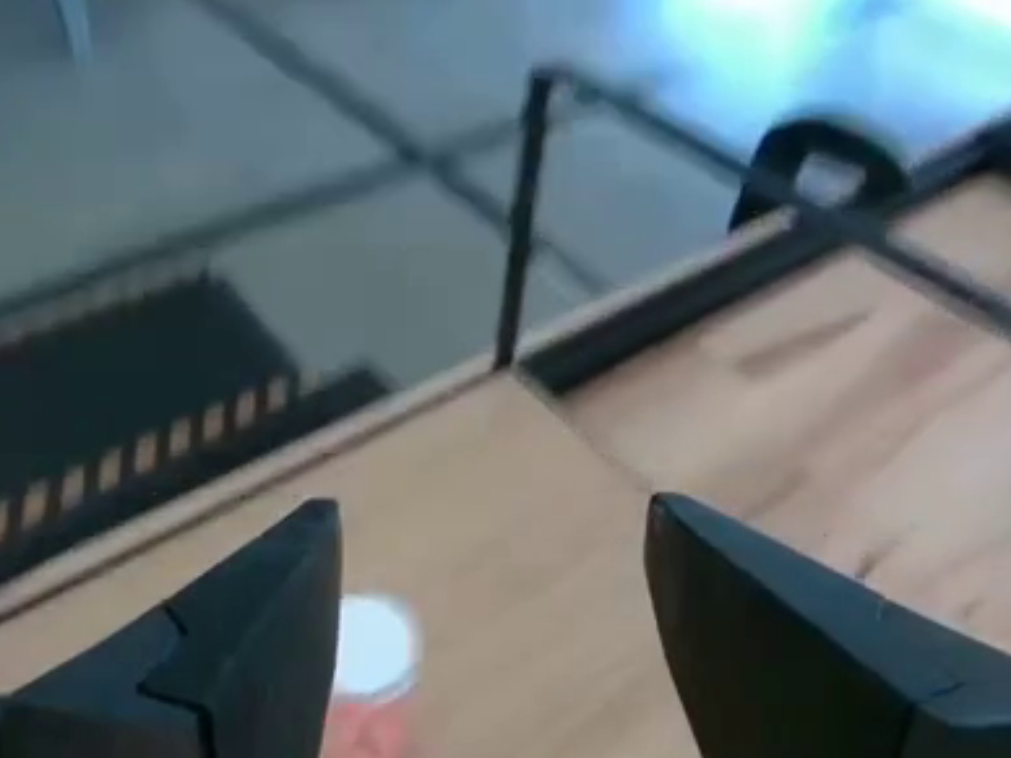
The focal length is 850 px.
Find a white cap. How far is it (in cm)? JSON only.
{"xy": [373, 618], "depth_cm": 21.1}
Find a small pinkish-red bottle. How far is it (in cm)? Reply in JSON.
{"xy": [368, 722], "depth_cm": 21.3}
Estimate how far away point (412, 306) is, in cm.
178.4
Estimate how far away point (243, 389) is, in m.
1.60
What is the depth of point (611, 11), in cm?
289.5
